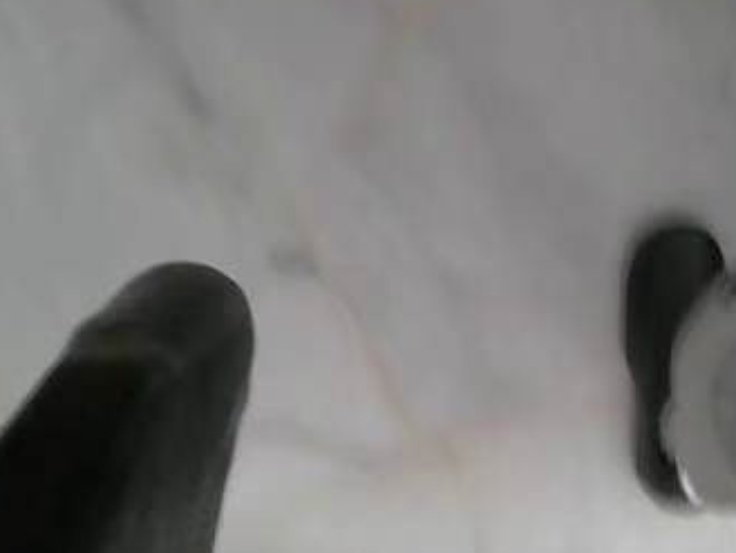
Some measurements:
Guess how far the spot at <394, 417> is from the lens.
A) 110.1 cm B) 61.9 cm
B)
Tell me how far into the scene the spot at <430, 207> sits, measured from the camera.
A) 127.3 cm B) 59.5 cm C) 27.8 cm
B)
From the camera, how far is the spot at <406, 184>?
A) 59.5 cm B) 190.6 cm C) 106.5 cm
A)
How far is the spot at <598, 5> from me, looking through this camera?
A) 31.9 cm B) 18.1 cm C) 10.3 cm D) 56.0 cm
D)
Find the distance between the spot at <623, 148> and the camera.
A) 123.5 cm B) 57.1 cm
B)
If I drew a straight line from the spot at <394, 417> to the spot at <430, 207>, how long would it be?
A) 8.0 cm B) 14.4 cm C) 46.4 cm D) 25.8 cm
B)
I want to know how far the spot at <587, 392> is from the camera.
A) 59.7 cm B) 35.4 cm
A)
